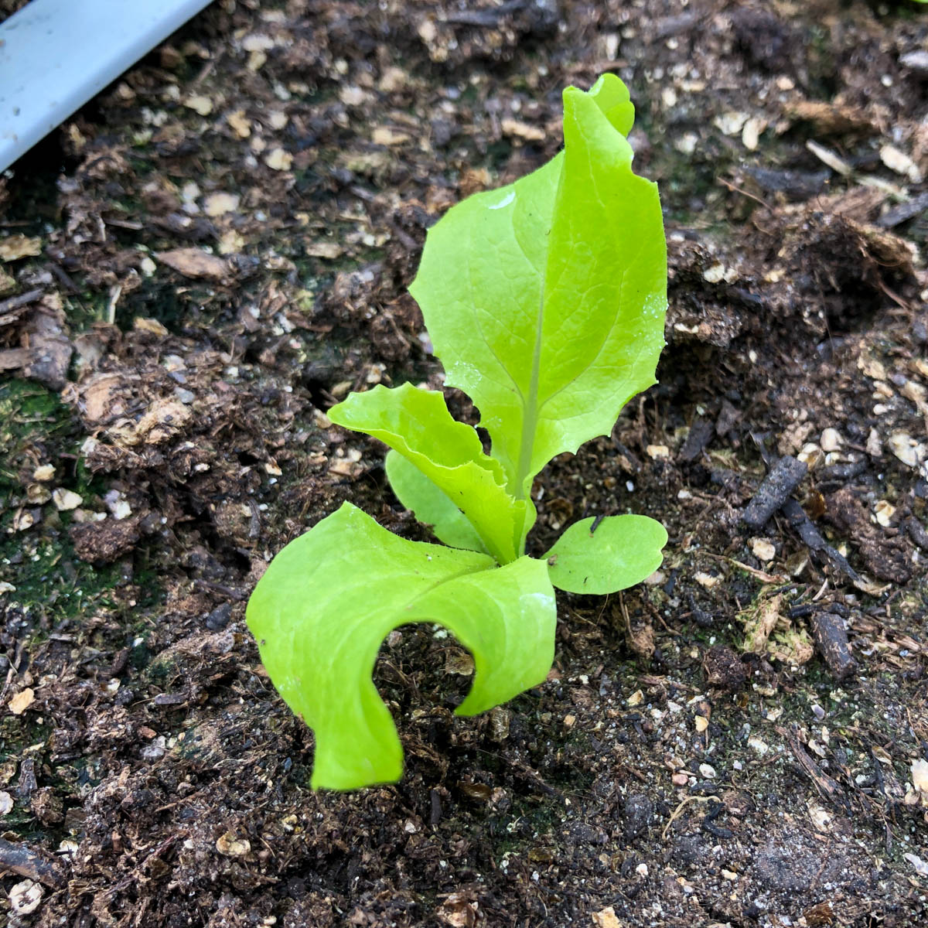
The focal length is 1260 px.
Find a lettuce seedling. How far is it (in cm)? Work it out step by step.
Position in the image: (537, 397)
Endpoints: (330, 787), (626, 91)
Size in the image = √((626 - 330)² + (787 - 91)²) = 756 px
Actual size ≈ 8.9 cm
Distance = focal length · actual size / size in the image = 1260 · 8.9 / 756 = 14.8 cm
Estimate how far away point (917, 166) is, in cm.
20.2
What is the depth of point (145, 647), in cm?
15.9
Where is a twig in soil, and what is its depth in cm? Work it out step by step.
Position in the image: (811, 765)
Endpoints: (778, 725), (837, 799)
Size in the image = √((837 - 778)² + (799 - 725)²) = 95 px
Actual size ≈ 1.1 cm
Distance = focal length · actual size / size in the image = 1260 · 1.1 / 95 = 14.6 cm
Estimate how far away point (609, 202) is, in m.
0.143
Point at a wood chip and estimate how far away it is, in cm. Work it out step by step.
Position in the image: (194, 263)
Endpoints: (155, 254), (228, 271)
Size in the image = √((228 - 155)² + (271 - 254)²) = 75 px
Actual size ≈ 1.1 cm
Distance = focal length · actual size / size in the image = 1260 · 1.1 / 75 = 18.5 cm
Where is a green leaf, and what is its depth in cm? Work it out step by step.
Position in the image: (554, 289)
Endpoints: (510, 490), (602, 78)
Size in the image = √((602 - 510)² + (490 - 78)²) = 422 px
Actual size ≈ 5.2 cm
Distance = focal length · actual size / size in the image = 1260 · 5.2 / 422 = 15.5 cm
